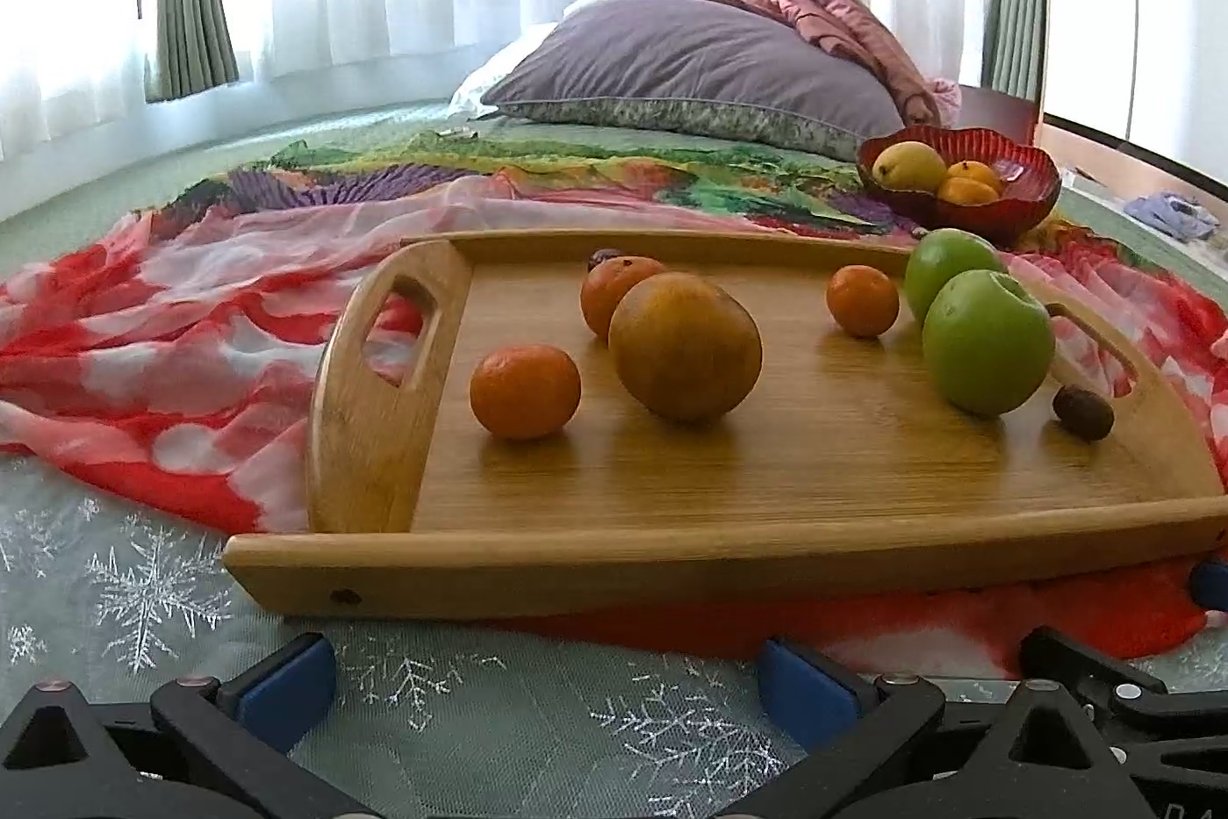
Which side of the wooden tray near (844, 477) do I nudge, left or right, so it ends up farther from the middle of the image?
left
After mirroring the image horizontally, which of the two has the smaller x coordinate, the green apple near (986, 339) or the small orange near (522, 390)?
the green apple
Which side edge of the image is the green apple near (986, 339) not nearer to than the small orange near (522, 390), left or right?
left
